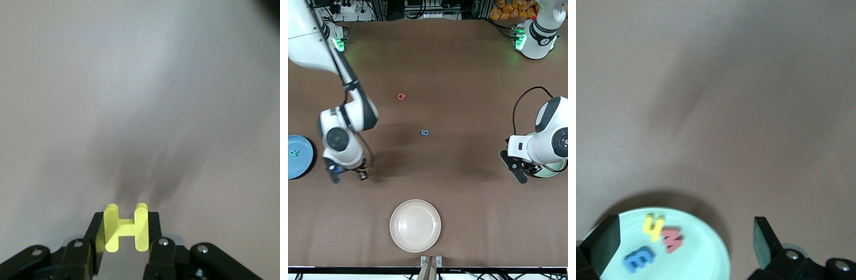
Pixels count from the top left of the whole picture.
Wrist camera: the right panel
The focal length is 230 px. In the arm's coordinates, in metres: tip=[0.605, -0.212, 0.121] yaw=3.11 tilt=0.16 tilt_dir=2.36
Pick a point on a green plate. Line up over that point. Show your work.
Green plate: pixel (709, 248)
Spot straight below the gripper: (681, 171)
Offset right in the picture ≈ 0.034 m
Offset up in the picture ≈ -0.111 m
Picture right, in the arm's axes = (cos(yaw), sin(yaw)) = (cos(3.11), sin(3.11)) = (-1.000, 0.032)
Picture up, in the arm's axes = (-sin(yaw), cos(yaw)) = (-0.032, -1.000)
Move = offset right * picture right + offset up * picture up = 0.034 * (-1.000, 0.032) + (-0.111) * (-0.032, -1.000) = (-0.030, 0.112) m
Target = tip + move = (0.605, -0.212) + (-0.030, 0.112) = (0.575, -0.100) m
Length of the move = sqrt((-0.030)^2 + 0.112^2) = 0.116 m
Lined up before the move (within 0.02 m)? 0.116 >= 0.02, so no
